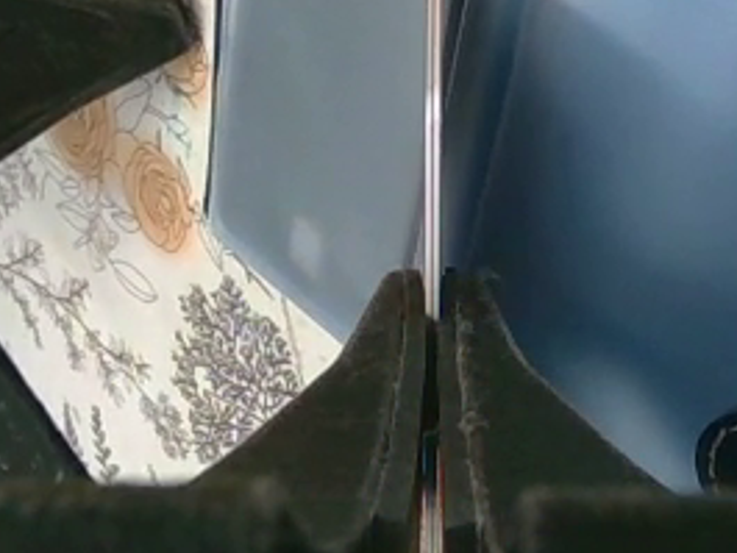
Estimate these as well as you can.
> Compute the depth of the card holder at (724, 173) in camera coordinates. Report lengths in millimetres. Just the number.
133
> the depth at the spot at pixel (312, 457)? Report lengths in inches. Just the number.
3.4
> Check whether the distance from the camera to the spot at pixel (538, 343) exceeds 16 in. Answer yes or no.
no
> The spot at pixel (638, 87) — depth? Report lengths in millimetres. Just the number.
140
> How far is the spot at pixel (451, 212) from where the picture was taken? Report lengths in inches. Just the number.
6.8
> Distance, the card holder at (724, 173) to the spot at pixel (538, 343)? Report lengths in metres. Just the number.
0.046
